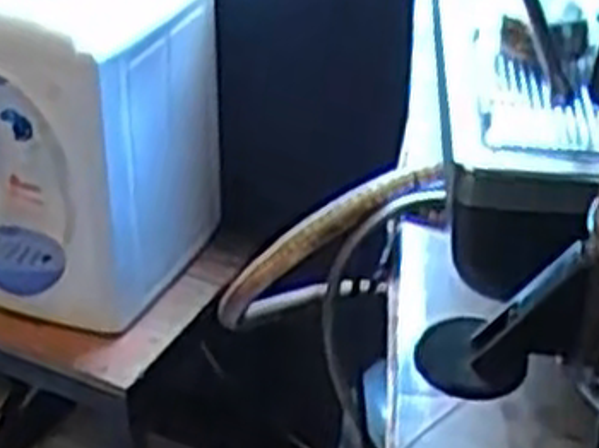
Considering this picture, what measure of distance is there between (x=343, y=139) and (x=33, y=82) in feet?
1.535

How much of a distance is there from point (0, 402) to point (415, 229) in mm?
1243

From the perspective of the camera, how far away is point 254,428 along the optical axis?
198.8 cm

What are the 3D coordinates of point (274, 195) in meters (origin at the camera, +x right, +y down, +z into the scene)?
(-0.037, -0.042, 1.774)

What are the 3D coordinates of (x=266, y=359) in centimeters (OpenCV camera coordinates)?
(-5.4, 21.7, 191.9)

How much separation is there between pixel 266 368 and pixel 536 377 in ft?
3.846

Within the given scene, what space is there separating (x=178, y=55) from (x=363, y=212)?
1.951 feet

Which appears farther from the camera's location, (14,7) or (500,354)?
(14,7)

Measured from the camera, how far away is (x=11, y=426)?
6.852 ft

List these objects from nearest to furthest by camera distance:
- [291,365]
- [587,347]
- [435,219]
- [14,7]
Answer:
[587,347], [435,219], [14,7], [291,365]

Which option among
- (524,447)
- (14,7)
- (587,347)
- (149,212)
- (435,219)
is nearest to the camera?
(587,347)

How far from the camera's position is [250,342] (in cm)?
190.1

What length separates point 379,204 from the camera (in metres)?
0.966

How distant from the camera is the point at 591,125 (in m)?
0.749

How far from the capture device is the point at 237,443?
2.015 metres

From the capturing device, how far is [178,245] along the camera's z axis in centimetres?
157.3

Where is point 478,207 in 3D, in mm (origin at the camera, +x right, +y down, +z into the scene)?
(100, -9, 675)

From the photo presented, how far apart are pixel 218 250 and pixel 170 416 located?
1.487 feet

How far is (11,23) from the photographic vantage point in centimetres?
132.2

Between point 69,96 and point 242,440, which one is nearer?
point 69,96

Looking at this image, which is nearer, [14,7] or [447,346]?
[447,346]

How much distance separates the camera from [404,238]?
3.169ft

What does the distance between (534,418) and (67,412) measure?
1.389 meters
